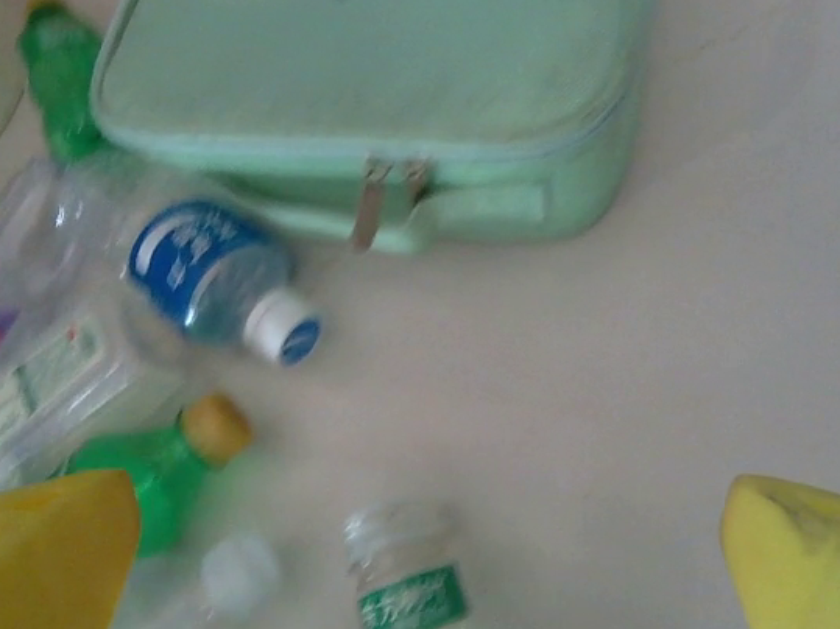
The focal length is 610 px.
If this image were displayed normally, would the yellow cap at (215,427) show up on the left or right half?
Left
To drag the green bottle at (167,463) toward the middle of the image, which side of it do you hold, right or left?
Right
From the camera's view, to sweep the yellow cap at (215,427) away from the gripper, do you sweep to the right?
No
